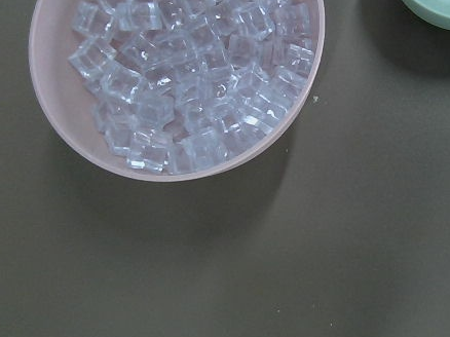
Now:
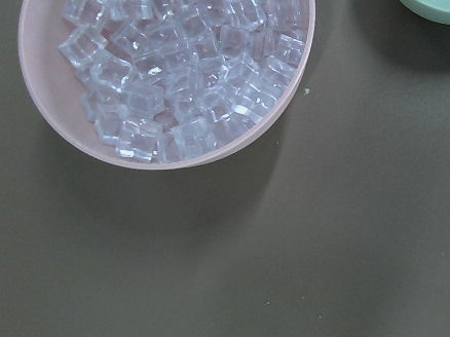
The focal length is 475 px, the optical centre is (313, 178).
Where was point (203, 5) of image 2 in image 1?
[212, 15]
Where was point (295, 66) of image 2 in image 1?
[305, 76]
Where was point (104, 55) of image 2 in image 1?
[114, 66]
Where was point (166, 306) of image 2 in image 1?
[178, 315]
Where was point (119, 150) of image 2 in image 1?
[130, 161]
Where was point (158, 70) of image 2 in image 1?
[167, 80]
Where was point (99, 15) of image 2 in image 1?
[108, 26]
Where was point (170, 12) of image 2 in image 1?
[178, 22]
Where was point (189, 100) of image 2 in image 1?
[199, 110]
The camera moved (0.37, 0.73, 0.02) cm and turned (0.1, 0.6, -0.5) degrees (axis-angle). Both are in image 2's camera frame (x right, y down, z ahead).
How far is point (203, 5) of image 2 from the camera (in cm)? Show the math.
Same point in image 1: (212, 15)
Lens distortion: small
Corrected for the turn = (212, 15) rotated by (-0.1, -0.6, 0.5) degrees = (208, 15)
Disparity in y = 15 - 5 = 10 px
Pixels from centre = 15 - 178 = -163 px
Depth = (focal length · move down - pixels from centre · move ahead) / disparity = (475 · 0.73 - (-163) · 0.02) / 10 = (346.75 - (-3.26)) / 10 = 350.01 / 10 = 35.0 cm
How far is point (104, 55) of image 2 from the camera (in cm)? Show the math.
Same point in image 1: (114, 66)
Lens distortion: small
Corrected for the turn = (114, 66) rotated by (-0.1, -0.6, 0.5) degrees = (109, 65)
Disparity in y = 65 - 55 = 10 px
Pixels from centre = 65 - 178 = -113 px
Depth = (focal length · move down - pixels from centre · move ahead) / disparity = (475 · 0.73 - (-113) · 0.02) / 10 = (346.75 - (-2.26)) / 10 = 349.01 / 10 = 34.9 cm
